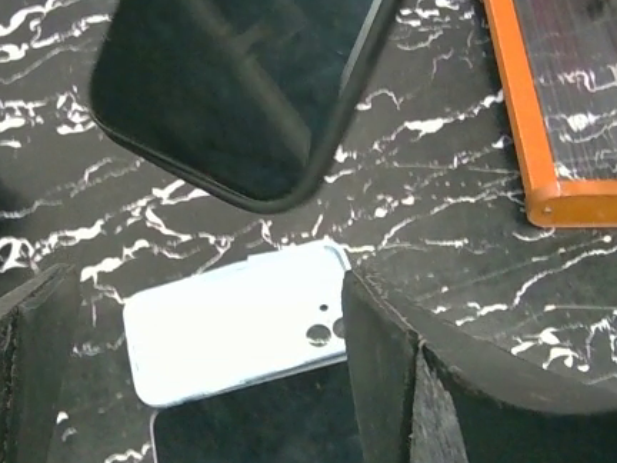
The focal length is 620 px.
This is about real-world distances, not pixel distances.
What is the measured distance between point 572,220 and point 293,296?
0.614 feet

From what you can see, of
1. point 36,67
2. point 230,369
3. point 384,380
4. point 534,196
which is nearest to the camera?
point 384,380

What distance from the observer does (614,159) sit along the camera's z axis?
0.453 metres

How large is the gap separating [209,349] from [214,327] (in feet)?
0.047

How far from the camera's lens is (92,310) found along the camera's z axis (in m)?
0.412

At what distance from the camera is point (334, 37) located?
14.8cm

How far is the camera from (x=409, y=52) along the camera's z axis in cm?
51.3

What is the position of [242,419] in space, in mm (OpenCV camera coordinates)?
(-40, 111, 369)

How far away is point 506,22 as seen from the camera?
0.492 m

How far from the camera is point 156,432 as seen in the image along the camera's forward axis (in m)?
0.367

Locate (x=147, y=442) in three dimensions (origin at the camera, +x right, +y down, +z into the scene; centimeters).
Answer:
(-9.7, 12.7, 36.9)

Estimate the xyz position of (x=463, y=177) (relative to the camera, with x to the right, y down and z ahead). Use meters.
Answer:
(0.108, -0.038, 0.452)

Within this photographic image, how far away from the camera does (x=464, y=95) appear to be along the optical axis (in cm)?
48.9

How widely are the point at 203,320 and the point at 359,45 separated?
28.6 centimetres

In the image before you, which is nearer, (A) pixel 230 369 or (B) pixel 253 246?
(A) pixel 230 369

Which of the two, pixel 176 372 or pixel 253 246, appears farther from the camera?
pixel 253 246

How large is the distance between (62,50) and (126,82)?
1.414 ft

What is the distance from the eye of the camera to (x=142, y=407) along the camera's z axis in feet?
1.243

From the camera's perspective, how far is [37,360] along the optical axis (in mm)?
113

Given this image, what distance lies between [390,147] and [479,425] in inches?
16.03

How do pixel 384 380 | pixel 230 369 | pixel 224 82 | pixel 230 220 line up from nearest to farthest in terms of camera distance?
pixel 384 380 < pixel 224 82 < pixel 230 369 < pixel 230 220

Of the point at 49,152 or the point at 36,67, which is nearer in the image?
the point at 49,152

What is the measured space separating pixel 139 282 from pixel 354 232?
0.153 meters
